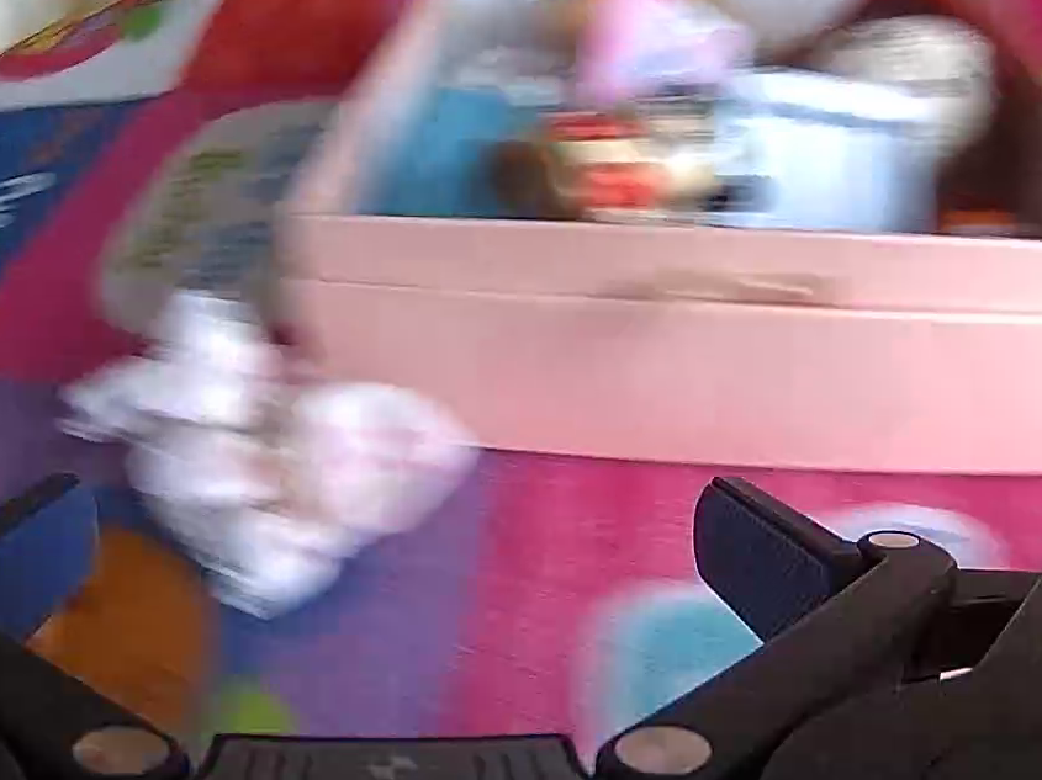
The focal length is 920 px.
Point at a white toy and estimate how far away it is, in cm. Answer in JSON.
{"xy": [271, 475], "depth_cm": 19.6}
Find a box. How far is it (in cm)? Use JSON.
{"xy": [731, 346], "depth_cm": 18.7}
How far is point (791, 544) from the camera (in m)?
0.097
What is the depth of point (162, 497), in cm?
20.2
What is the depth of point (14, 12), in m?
0.774
